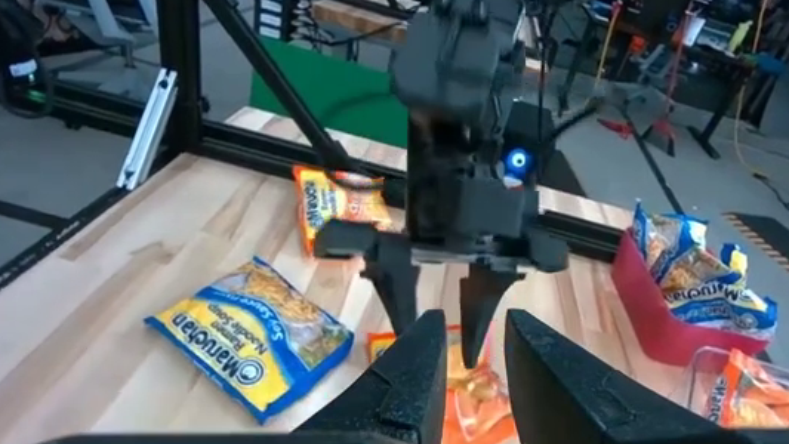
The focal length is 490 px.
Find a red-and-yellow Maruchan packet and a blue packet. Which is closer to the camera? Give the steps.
Red-and-yellow Maruchan packet: pixel (329, 202), depth ≈ 57.2 cm
Blue packet: pixel (256, 336), depth ≈ 39.1 cm
Compare the depths: 39.1 < 57.2
Answer: blue packet
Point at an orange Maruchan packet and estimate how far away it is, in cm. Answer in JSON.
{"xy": [749, 401], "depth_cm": 39.3}
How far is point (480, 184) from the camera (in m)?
0.292
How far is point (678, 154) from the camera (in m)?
3.875
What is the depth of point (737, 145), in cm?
450.5
